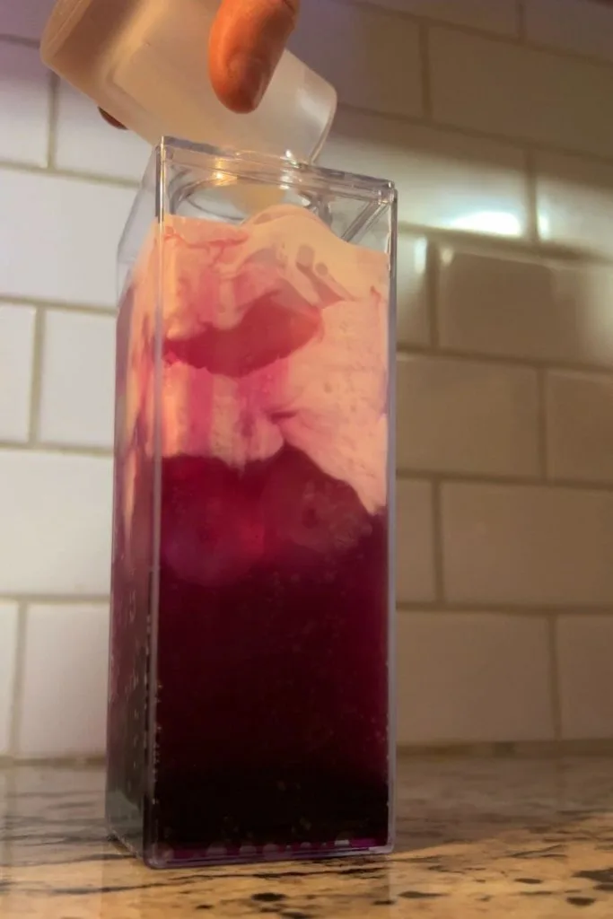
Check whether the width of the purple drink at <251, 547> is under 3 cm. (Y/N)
N
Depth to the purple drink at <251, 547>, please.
Roughly 0.351 m
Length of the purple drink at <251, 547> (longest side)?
Roughly 0.150 m
